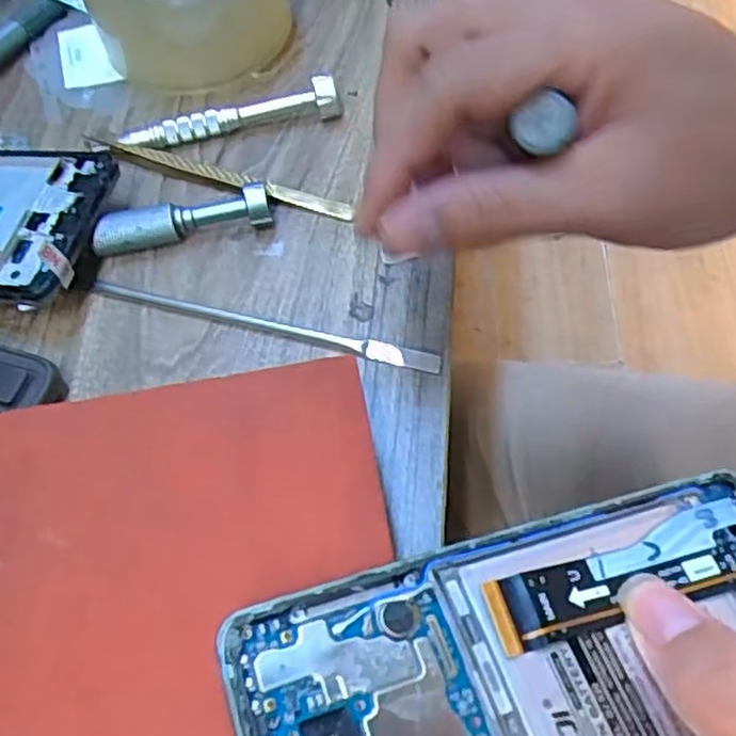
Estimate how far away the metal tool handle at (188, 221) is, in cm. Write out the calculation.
Edges: (92, 239), (271, 204)
True span parallel to the image plane ≈ 7.4 cm
Span in pixels = √((271 − 92)² + (239 − 204)²) = 182 px
Focal length ≈ 750 px
Distance from the camera = focal length × true span ÷ span in pixels = 750 × 7.4 ÷ 182 = 30.5 cm
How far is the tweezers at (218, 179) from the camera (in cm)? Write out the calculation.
Edges: (84, 136), (353, 215)
True span parallel to the image plane ≈ 12.1 cm
Span in pixels = √((353 − 84)² + (215 − 136)²) = 280 px
Distance from the camera = focal length × true span ÷ span in pixels = 750 × 12.1 ÷ 280 = 32.4 cm
